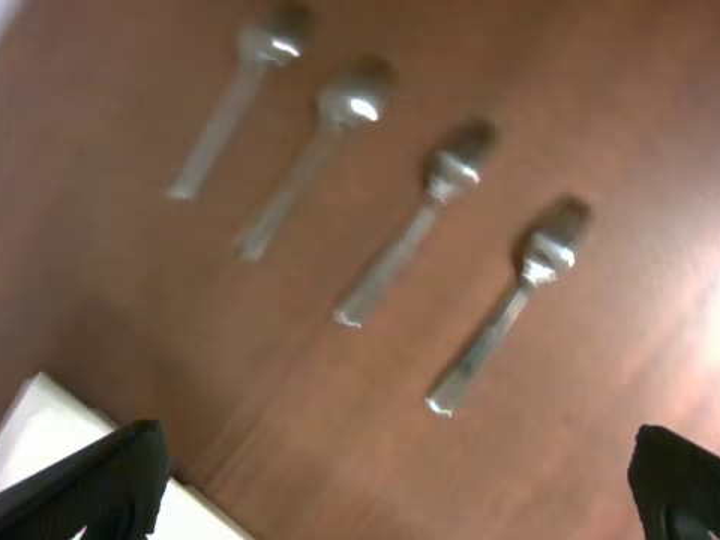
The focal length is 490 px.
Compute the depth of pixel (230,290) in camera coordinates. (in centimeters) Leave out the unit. 40.5
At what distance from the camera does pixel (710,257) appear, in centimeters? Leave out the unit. 32.1
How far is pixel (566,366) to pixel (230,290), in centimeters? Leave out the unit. 26.7
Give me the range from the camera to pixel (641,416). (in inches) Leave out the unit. 12.8
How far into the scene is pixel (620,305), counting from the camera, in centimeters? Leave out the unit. 33.3
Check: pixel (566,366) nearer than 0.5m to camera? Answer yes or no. yes
